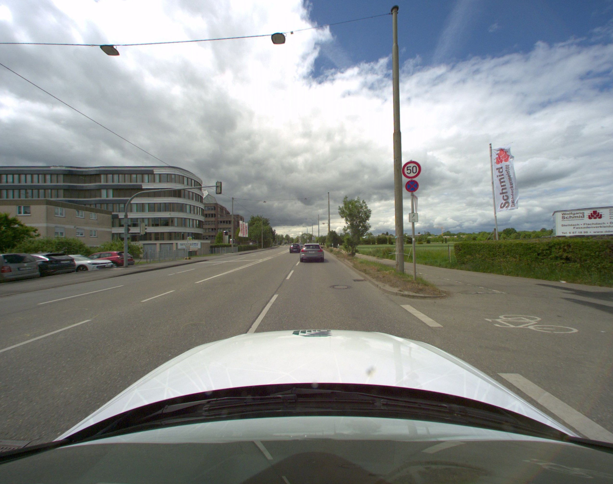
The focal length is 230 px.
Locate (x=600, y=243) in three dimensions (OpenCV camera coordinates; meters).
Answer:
(11.10, 0.08, 8.70)

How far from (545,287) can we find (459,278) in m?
2.96

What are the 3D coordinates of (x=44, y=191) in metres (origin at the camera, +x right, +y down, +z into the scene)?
(-60.50, -11.44, 54.66)

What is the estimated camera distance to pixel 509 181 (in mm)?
13926

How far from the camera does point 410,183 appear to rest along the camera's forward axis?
24.7ft

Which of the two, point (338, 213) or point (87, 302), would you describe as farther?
point (338, 213)

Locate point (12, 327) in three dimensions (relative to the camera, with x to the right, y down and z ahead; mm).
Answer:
(-5933, 1704, 4788)

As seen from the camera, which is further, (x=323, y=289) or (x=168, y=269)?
(x=168, y=269)

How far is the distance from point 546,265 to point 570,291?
3.92 meters

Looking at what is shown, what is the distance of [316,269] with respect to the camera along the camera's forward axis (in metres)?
13.4

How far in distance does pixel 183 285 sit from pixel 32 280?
9.56 m

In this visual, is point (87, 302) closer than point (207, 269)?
Yes

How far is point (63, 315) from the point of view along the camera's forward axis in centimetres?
551

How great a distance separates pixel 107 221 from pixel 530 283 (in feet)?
184

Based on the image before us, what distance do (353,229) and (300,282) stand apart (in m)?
10.7

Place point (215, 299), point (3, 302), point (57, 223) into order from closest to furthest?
point (215, 299)
point (3, 302)
point (57, 223)

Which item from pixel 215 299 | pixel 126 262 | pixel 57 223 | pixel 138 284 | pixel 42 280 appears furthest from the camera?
pixel 57 223

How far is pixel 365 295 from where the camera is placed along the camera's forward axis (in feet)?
22.0

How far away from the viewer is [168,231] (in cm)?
5549

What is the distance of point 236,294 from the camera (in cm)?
704

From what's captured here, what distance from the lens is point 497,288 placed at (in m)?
8.28

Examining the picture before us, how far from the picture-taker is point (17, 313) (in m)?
5.96

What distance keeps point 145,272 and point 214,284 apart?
393 inches
